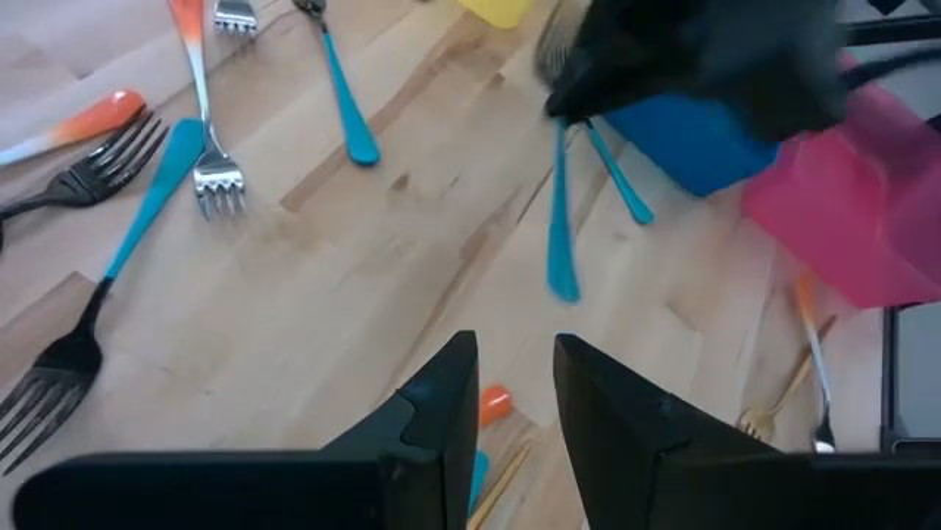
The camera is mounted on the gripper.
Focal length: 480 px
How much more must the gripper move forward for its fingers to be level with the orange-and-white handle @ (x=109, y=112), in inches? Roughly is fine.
8 inches
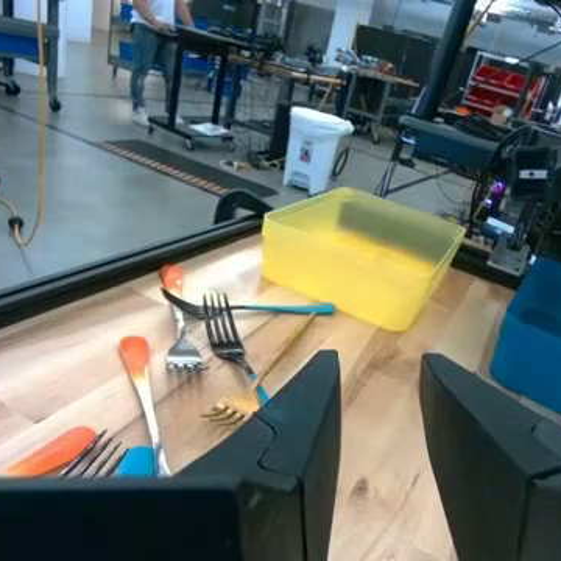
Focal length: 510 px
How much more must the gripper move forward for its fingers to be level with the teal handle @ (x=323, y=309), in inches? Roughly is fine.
14 inches
